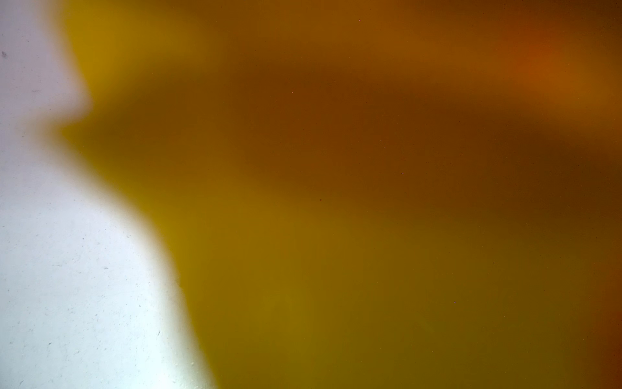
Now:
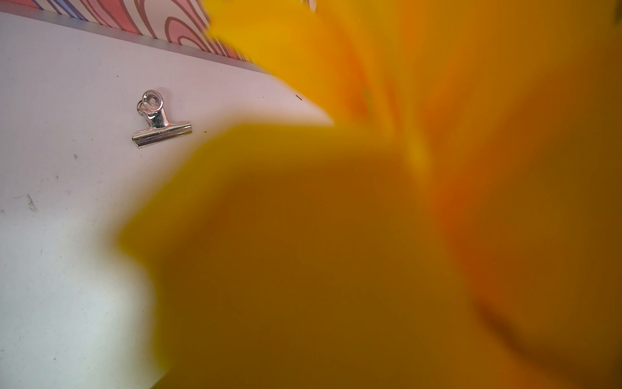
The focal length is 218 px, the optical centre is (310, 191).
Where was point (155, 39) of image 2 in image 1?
out of view
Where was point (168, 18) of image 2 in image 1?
out of view
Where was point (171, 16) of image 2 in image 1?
out of view
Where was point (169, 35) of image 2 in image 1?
out of view
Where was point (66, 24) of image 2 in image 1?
out of view
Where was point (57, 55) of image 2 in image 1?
out of view
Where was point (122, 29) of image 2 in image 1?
out of view
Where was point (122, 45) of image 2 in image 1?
out of view
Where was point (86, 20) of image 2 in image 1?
out of view
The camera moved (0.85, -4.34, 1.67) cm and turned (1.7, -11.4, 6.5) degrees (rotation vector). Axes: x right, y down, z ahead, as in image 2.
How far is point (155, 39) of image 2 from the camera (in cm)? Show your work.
Match in image 1: out of view, so can't triangulate
Depth ≈ 32.0 cm
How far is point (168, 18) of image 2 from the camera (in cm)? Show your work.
Match in image 1: out of view, so can't triangulate
Depth ≈ 31.3 cm
